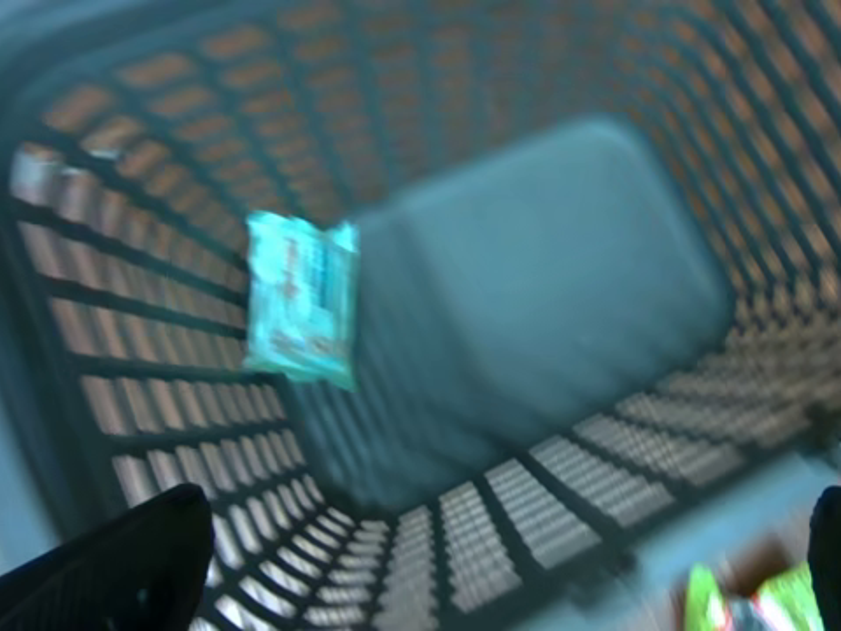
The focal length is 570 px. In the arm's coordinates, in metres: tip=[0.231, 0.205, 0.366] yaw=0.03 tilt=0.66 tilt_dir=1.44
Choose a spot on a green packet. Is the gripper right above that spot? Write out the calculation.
Green packet: at (300, 255)
Spot straight below the gripper: (442, 446)
Error right in the image ≈ -0.108 m
Error up in the image ≈ 0.136 m
Image right, in the arm's axes = (cos(yaw), sin(yaw)) = (cos(0.03), sin(0.03)) = (1.000, 0.030)
Image up, in the arm's axes = (-sin(yaw), cos(yaw)) = (-0.030, 1.000)
Move = error right * image right + error up * image up = -0.108 * (1.000, 0.030) + 0.136 * (-0.030, 1.000) = (-0.112, 0.133) m
New position = tip + move = (0.231, 0.205) + (-0.112, 0.133) = (0.119, 0.338) m
Length of the move = sqrt((-0.112)^2 + 0.133^2) = 0.174 m
Lined up (within 0.02 m)? 0.174 >= 0.02, so no
